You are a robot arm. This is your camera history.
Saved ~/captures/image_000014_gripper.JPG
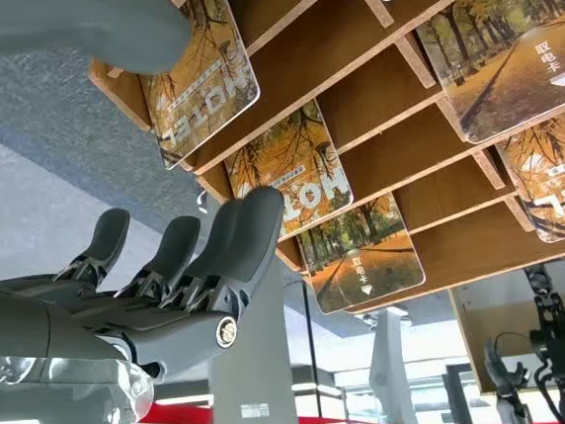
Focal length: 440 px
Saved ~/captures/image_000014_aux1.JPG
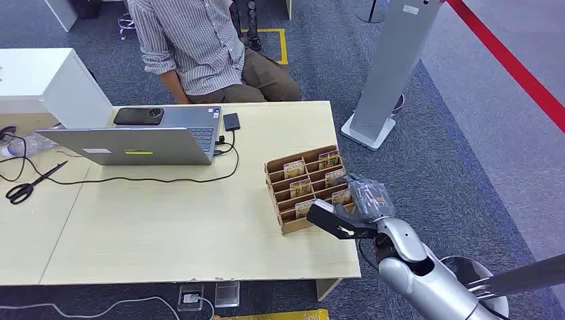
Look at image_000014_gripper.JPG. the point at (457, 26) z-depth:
159 millimetres.
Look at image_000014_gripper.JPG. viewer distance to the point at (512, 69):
151 millimetres.
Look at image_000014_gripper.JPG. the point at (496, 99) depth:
153 millimetres.
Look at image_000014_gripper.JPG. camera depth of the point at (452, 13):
159 millimetres.
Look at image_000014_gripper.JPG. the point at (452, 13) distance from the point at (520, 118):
43 millimetres.
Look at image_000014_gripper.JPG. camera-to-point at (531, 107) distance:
149 millimetres.
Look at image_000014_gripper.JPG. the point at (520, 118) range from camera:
150 millimetres.
